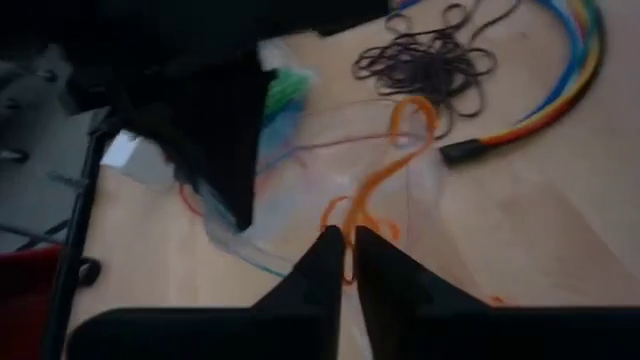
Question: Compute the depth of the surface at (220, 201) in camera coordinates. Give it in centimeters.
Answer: 14.9 centimeters

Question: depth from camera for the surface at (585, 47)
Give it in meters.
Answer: 0.276 meters

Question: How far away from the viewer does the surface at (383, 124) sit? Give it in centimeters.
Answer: 34.3 centimeters

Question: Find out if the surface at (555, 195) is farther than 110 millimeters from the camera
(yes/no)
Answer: yes

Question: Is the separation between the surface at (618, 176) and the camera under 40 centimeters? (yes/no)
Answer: yes

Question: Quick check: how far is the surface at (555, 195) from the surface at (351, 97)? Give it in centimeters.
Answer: 22.7 centimeters

